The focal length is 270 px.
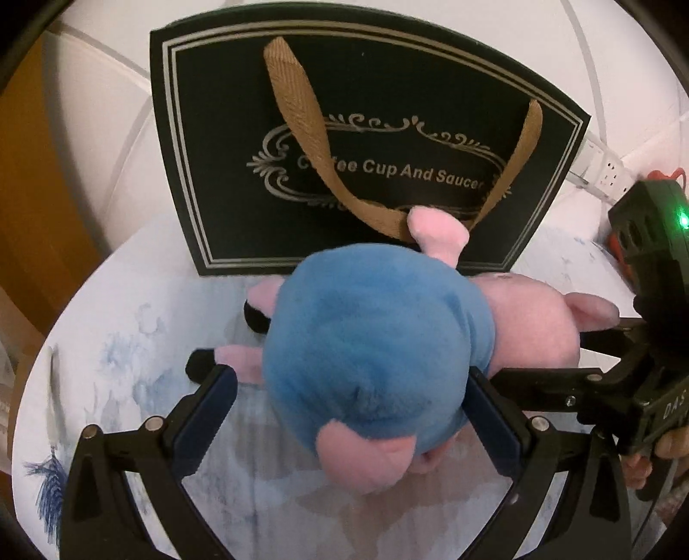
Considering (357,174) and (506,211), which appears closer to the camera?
(357,174)

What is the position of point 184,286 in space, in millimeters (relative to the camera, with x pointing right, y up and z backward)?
(-149, 5, -219)

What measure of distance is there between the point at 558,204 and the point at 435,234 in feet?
1.06

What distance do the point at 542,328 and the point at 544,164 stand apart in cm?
11.9

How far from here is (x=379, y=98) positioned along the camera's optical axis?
0.360ft

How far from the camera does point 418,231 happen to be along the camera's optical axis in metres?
0.16

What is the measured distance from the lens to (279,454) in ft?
0.48

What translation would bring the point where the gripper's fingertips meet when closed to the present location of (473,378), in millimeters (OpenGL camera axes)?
(57, -3, 29)

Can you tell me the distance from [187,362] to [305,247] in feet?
0.40

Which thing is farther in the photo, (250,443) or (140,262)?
(140,262)

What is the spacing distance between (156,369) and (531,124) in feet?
1.03

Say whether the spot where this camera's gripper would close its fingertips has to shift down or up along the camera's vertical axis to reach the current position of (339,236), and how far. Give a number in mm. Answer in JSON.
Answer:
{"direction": "up", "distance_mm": 74}

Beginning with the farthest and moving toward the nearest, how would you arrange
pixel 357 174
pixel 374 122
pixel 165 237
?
pixel 165 237, pixel 357 174, pixel 374 122

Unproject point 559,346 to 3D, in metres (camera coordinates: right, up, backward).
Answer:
(0.119, -0.030, -0.108)

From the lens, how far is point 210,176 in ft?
0.45

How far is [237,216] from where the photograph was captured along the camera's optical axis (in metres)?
0.17

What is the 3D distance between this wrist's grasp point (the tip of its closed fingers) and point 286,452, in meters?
0.08

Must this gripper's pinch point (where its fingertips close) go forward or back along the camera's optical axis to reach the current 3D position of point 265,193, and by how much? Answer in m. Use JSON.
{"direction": "forward", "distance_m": 0.024}

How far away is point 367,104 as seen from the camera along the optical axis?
112 mm

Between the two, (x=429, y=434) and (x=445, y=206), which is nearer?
(x=429, y=434)

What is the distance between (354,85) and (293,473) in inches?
8.88

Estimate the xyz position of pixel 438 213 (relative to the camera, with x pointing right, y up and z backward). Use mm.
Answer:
(62, 51, -161)

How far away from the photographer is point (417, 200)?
162 mm

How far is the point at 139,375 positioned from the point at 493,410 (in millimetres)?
235

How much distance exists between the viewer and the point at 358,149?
132 mm

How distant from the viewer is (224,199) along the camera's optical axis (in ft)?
0.50

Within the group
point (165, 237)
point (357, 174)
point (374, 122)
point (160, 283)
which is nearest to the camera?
point (374, 122)
